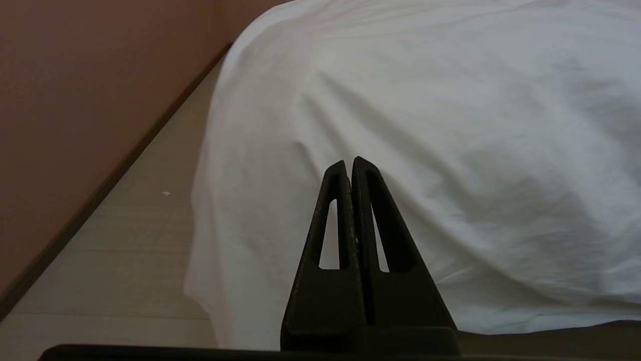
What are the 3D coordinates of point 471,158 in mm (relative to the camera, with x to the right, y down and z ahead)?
(135, -24, 292)

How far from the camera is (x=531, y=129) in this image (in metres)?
0.294

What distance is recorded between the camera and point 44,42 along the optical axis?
2.847 ft

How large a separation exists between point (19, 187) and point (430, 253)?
3.211 ft

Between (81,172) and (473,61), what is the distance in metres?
1.125

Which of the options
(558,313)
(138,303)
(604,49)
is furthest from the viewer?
(138,303)

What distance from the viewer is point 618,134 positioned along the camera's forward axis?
11.96 inches

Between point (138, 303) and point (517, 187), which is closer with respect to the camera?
point (517, 187)

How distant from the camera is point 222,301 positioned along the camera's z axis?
40.0cm

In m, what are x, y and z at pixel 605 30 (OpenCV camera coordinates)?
(0.309, -0.167, 0.353)

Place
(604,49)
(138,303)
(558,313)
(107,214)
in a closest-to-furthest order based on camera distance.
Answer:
(604,49) → (558,313) → (138,303) → (107,214)

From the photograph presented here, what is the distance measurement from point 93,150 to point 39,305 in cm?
48.5

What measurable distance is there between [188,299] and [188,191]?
434mm

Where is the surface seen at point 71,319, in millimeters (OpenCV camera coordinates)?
(-584, 315, 758)

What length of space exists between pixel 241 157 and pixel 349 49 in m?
0.146

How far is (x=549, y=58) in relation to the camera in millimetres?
307

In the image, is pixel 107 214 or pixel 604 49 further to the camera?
pixel 107 214

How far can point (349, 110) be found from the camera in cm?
28.8

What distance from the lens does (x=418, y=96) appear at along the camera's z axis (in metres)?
0.293

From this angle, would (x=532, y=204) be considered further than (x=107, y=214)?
No

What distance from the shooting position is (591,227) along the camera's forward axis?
30.1cm

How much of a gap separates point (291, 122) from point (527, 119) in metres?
0.214

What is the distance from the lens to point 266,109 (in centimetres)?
30.3
